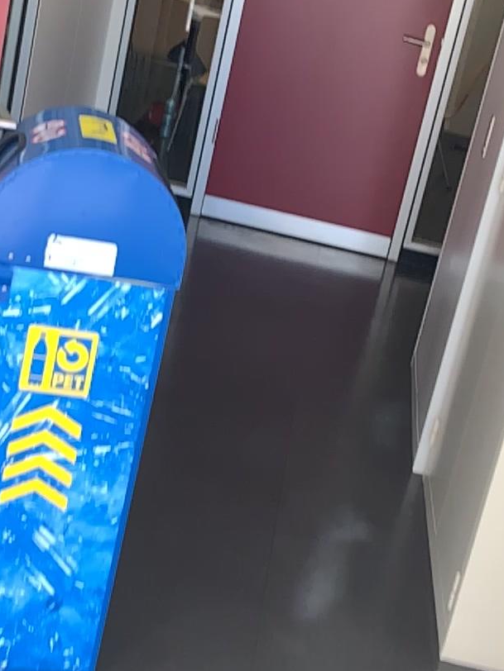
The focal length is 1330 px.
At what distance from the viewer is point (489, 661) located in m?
3.05

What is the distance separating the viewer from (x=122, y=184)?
2.37 meters

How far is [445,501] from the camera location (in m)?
3.57

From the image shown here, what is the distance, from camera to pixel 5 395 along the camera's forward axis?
246cm

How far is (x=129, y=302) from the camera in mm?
2434

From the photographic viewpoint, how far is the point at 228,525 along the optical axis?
3.47 metres

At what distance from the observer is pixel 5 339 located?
2.42 m

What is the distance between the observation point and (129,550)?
3251mm

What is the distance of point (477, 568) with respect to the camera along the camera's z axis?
9.85 ft
